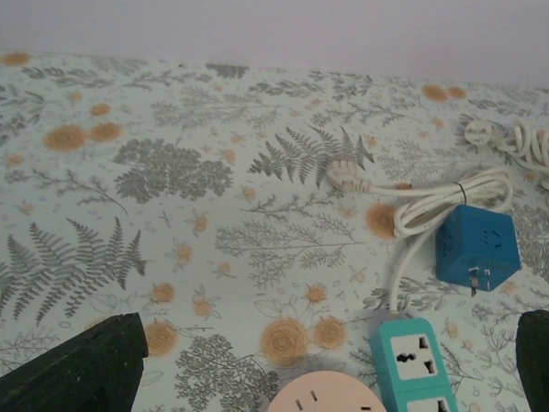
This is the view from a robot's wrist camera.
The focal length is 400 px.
Is it wrong to say that the teal power strip sits left of the pink round socket from the camera's point of view?
A) yes
B) no
A
Which side edge, right or left, could the teal power strip reach with the shorter sideways trip?
A) left
B) right
B
A curtain is lowered over the photo from its top edge. Which of the dark blue cube-shaped plug adapter or the teal power strip gets covered first?
A) the teal power strip
B) the dark blue cube-shaped plug adapter
B
A robot computes the horizontal offset from the pink round socket to the dark blue cube-shaped plug adapter in image pixels, with x increasing rightward. Is that offset negative or positive?
A) negative
B) positive
B
